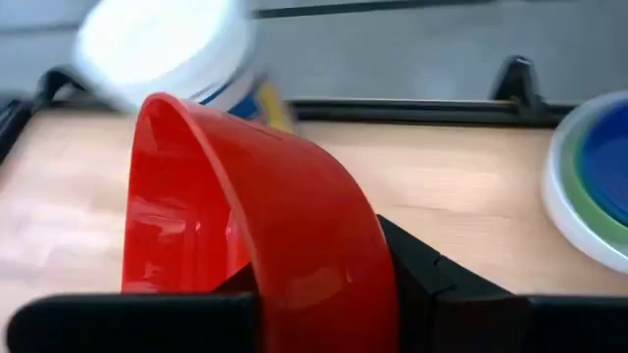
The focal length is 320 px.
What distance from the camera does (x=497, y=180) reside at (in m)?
0.322

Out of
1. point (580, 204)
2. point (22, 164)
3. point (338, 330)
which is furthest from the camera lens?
point (22, 164)

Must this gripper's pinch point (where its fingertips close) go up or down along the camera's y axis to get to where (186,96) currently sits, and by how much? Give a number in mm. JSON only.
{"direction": "up", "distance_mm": 69}

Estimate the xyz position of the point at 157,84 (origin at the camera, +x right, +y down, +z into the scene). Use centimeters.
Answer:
(-9.3, -5.5, 18.9)

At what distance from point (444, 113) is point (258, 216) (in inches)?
13.72

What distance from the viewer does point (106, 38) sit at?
8.11 inches

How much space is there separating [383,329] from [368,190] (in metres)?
0.281

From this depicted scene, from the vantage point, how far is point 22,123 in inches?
19.77

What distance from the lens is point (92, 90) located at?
0.491 m

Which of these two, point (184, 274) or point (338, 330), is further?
point (184, 274)

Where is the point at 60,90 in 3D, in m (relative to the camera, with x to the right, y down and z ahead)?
(-0.398, -0.136, 0.494)

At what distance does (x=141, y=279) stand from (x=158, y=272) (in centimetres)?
1.0

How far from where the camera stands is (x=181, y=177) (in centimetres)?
16.5

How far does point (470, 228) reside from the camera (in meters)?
0.308

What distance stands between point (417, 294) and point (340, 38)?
1816mm

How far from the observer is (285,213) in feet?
0.219

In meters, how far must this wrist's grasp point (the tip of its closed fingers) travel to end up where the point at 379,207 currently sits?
0.235

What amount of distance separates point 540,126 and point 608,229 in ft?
0.426

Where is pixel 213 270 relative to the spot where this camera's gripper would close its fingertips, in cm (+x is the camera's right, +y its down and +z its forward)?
(-6.5, 3.2, 6.2)

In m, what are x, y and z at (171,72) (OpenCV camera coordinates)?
(-0.083, -0.062, 0.184)

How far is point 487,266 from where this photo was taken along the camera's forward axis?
0.291 meters

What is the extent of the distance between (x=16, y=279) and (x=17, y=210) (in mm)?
104

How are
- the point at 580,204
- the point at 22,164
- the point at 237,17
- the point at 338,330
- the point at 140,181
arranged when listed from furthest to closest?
1. the point at 22,164
2. the point at 580,204
3. the point at 237,17
4. the point at 140,181
5. the point at 338,330

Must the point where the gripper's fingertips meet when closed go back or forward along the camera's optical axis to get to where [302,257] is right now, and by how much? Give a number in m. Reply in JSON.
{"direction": "back", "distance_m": 0.046}

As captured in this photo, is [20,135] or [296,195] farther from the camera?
[20,135]

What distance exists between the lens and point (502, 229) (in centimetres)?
30.2
